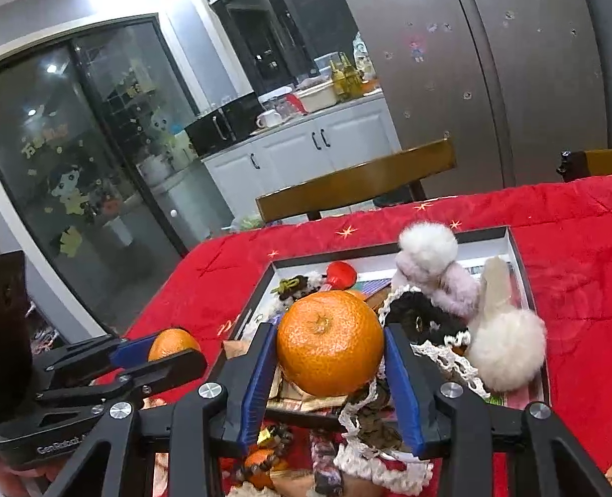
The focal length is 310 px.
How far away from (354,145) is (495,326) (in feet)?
5.162

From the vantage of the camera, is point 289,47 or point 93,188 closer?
point 93,188

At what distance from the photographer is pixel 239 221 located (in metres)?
2.056

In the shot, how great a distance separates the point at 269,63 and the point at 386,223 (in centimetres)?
196.3

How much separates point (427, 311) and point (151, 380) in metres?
0.206

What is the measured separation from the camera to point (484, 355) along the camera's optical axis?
171 mm

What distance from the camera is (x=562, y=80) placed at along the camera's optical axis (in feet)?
2.255

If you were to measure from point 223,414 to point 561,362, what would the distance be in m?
0.262

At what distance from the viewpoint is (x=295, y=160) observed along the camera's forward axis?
1791mm

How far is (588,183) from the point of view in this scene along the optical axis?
0.308 m

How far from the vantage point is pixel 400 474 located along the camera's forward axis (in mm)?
153

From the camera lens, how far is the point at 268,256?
0.534 metres

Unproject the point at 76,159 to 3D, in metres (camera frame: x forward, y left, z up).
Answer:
(1.325, 1.293, 0.492)

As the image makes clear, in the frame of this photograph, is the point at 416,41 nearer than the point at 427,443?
No

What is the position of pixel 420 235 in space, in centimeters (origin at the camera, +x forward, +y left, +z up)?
(26.2, -10.2, 1.2)

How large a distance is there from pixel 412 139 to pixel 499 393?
109.4cm

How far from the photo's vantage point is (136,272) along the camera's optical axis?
5.490ft

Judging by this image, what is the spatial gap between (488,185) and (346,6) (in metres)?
1.378

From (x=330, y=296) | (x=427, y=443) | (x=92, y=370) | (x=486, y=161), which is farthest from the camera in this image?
(x=486, y=161)

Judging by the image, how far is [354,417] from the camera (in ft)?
0.401

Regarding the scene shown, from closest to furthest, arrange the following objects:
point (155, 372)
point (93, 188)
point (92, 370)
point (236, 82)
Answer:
point (155, 372), point (92, 370), point (93, 188), point (236, 82)

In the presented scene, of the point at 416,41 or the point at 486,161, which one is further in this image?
the point at 486,161

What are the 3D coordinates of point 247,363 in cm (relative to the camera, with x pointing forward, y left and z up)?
(9.2, 1.9, -3.6)
